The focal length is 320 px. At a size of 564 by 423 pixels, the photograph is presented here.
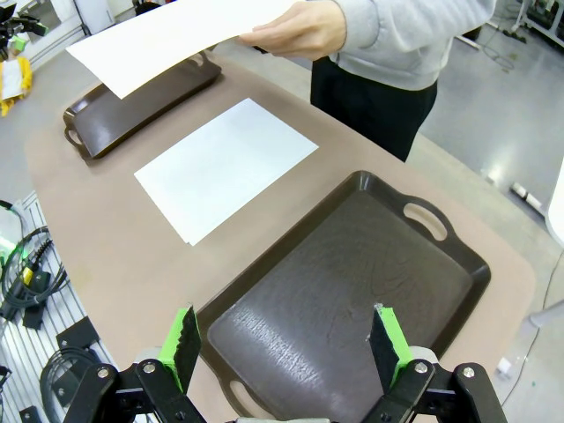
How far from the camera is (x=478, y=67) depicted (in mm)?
2235

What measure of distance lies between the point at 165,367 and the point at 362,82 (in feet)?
2.431

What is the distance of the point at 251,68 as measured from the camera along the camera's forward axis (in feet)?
7.242

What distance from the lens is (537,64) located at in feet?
7.699

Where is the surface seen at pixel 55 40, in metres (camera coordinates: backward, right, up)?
(-2.542, -2.570, 2.010)

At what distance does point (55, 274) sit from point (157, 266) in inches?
16.01

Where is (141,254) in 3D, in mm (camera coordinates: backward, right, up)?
(-503, -239, -60)

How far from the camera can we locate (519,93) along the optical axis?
2.063 m

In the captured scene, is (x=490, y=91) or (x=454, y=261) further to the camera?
(x=490, y=91)

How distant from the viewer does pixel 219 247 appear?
502 mm

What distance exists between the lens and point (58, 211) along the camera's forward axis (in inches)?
22.09

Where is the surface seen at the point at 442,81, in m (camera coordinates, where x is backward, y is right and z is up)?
(-2.095, 1.234, 1.057)

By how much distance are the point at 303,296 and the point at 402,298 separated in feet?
0.479

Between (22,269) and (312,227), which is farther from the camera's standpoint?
(22,269)

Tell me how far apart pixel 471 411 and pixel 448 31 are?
20.78 inches

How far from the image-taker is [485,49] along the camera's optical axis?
2421 mm

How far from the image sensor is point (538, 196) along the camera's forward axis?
1552mm

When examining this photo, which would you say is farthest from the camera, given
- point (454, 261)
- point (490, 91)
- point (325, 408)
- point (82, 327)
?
point (490, 91)

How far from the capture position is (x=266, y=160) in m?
0.583

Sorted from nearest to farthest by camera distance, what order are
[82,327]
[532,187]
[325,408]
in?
[325,408] → [82,327] → [532,187]

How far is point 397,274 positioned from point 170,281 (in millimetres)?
350

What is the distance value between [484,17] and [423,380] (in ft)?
1.931

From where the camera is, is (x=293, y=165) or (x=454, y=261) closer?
(x=454, y=261)
